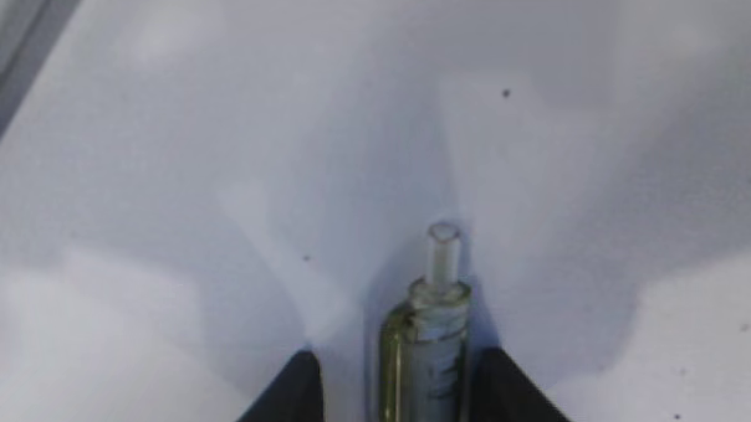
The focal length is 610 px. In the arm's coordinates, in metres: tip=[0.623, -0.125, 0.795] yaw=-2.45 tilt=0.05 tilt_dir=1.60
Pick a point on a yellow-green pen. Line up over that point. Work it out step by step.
Yellow-green pen: at (424, 387)
Where the gripper would land: (394, 368)
Offset right in the picture ≈ 0.006 m
Offset up in the picture ≈ 0.004 m
Picture right, in the arm's axes = (cos(yaw), sin(yaw)) = (cos(-2.45), sin(-2.45)) = (-0.770, -0.638)
Picture up, in the arm's axes = (-sin(yaw), cos(yaw)) = (0.638, -0.770)
Move = offset right · picture right + offset up · picture up = 0.006 · (-0.770, -0.638) + 0.004 · (0.638, -0.770) = (-0.002, -0.007) m
Goal = tip + move = (0.623, -0.125) + (-0.002, -0.007) = (0.621, -0.132) m
Length of the move = √((-0.002)² + (-0.007)²) = 0.007 m
Lined up already (within 0.02 m)? 0.007 < 0.02, so yes
